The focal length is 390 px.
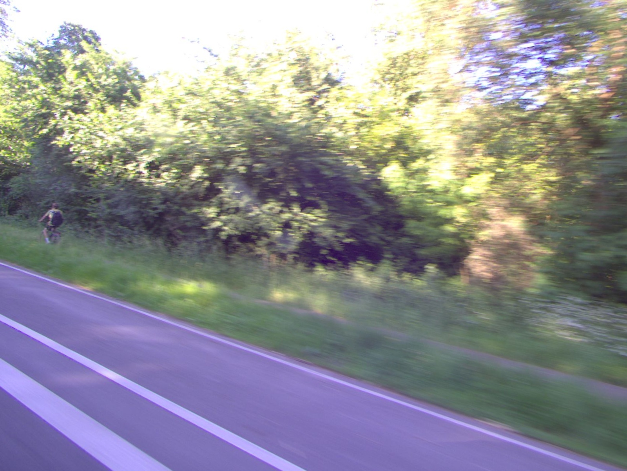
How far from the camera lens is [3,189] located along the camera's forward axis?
991 inches

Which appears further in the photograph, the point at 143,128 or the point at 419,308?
the point at 143,128

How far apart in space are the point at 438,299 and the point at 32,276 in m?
9.37

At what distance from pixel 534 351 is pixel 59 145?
18040 millimetres

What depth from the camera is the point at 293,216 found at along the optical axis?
515 inches

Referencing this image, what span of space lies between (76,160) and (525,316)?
16953 millimetres

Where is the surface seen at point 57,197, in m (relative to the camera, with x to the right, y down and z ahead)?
(-12.81, -1.80, 20.04)

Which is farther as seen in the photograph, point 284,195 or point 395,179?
point 284,195

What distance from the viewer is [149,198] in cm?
1565

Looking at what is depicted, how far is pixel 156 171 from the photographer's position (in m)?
16.5

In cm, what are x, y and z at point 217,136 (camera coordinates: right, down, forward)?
(-254, -253, 1051)

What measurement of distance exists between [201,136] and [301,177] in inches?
121

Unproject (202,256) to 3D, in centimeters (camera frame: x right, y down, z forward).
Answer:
(-440, 80, 1551)

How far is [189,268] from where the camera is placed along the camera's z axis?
1317 cm

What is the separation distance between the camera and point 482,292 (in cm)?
931

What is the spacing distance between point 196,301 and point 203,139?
561 centimetres

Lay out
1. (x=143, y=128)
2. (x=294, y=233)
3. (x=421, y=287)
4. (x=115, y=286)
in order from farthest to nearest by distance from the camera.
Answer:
1. (x=143, y=128)
2. (x=294, y=233)
3. (x=421, y=287)
4. (x=115, y=286)

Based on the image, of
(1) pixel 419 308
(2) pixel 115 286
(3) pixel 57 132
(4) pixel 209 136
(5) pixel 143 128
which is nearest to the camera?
(2) pixel 115 286

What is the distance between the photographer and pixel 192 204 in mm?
15086

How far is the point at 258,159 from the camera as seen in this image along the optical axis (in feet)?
41.8

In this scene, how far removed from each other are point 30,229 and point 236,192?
44.8 ft

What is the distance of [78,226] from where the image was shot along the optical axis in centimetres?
1979

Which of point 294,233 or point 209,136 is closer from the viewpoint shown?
point 209,136
